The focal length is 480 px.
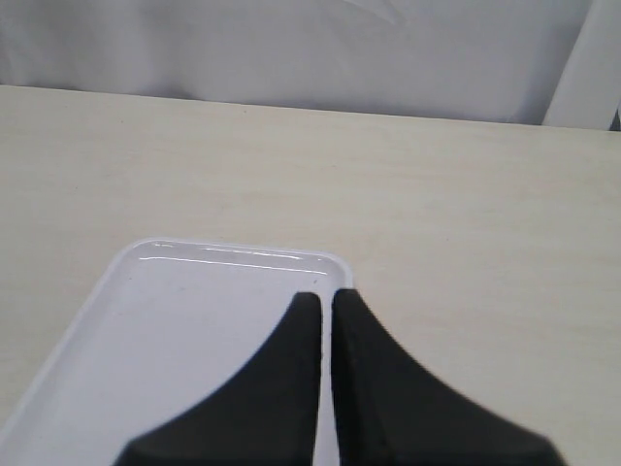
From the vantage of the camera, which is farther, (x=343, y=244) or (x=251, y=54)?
(x=251, y=54)

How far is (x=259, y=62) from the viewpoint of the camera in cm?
70.1

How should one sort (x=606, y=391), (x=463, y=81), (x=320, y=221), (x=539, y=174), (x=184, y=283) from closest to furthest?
(x=606, y=391)
(x=184, y=283)
(x=320, y=221)
(x=539, y=174)
(x=463, y=81)

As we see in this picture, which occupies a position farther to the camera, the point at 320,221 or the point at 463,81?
the point at 463,81

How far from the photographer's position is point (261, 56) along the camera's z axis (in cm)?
69.5

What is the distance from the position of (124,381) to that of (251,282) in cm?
12.4

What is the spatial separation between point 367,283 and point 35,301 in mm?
263

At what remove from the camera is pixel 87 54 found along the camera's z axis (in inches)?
28.25

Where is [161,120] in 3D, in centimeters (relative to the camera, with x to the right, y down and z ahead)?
(-20.3, -12.8, 65.7)

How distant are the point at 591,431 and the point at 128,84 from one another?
0.72 meters

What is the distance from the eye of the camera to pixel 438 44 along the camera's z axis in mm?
660

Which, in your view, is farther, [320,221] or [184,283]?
[320,221]

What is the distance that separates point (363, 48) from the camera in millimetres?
673

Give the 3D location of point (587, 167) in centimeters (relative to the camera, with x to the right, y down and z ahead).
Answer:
(34.7, -5.9, 60.3)

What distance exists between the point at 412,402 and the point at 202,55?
2.322 feet

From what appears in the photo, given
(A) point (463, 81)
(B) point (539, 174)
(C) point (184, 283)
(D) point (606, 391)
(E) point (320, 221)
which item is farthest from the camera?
(A) point (463, 81)

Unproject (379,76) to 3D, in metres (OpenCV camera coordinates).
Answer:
(0.101, -0.200, 0.694)

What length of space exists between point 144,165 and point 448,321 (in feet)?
1.23

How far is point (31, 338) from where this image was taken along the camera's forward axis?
1.120 ft

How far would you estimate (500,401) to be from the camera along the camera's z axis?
325mm

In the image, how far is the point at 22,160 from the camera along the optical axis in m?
0.55

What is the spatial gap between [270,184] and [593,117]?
473 mm

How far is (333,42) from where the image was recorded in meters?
0.67
